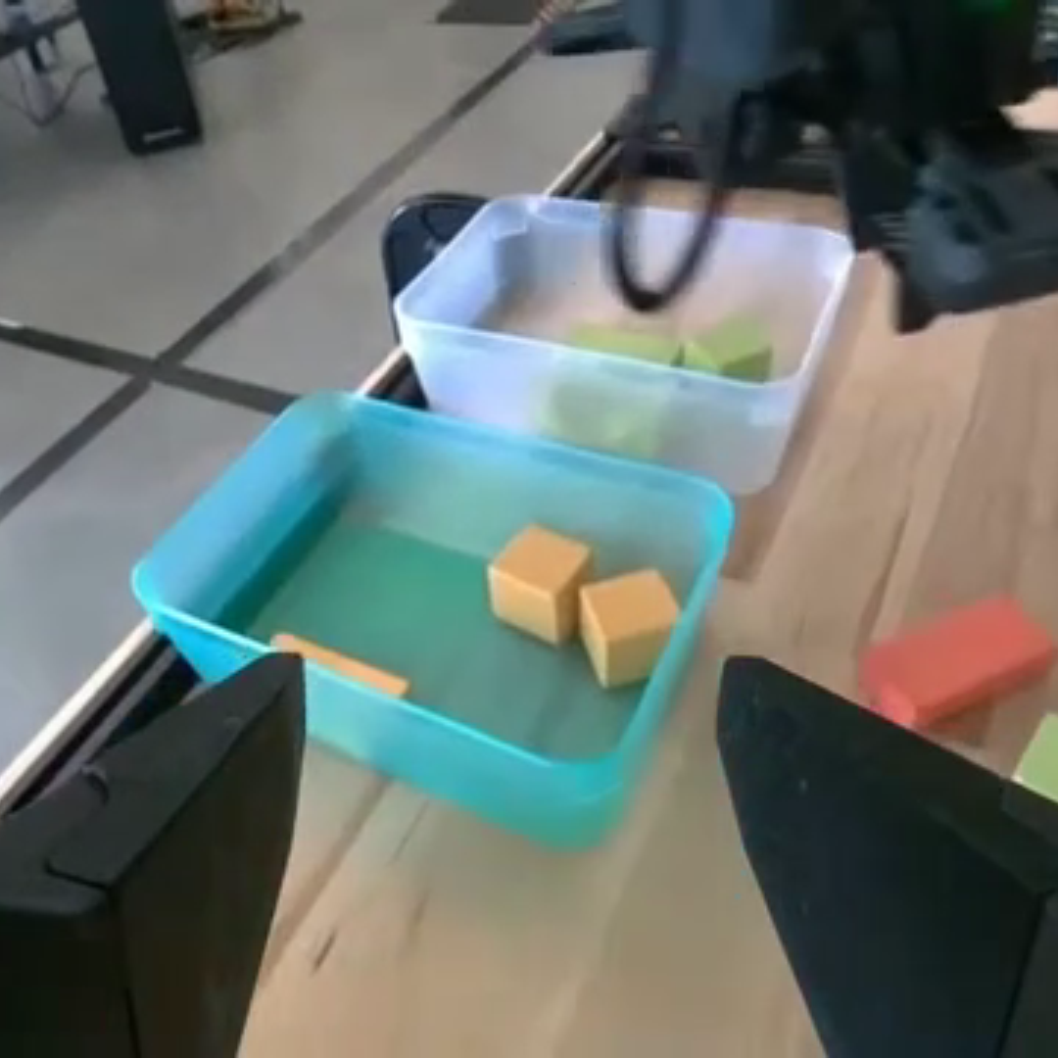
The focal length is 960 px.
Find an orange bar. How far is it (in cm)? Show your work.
Position in the image: (959, 659)
Edge pixels: (870, 697), (1038, 628)
Apparent size = sqrt((1038 - 870)**2 + (697 - 628)**2) = 182 px
Real size ~ 6.4 cm
Depth = focal length * real size / apparent size = 960 * 6.4 / 182 = 33.8 cm
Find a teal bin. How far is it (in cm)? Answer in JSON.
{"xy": [348, 530], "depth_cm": 43.5}
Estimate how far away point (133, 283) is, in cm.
257.4
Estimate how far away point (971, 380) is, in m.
0.454
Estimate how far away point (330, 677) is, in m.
0.298
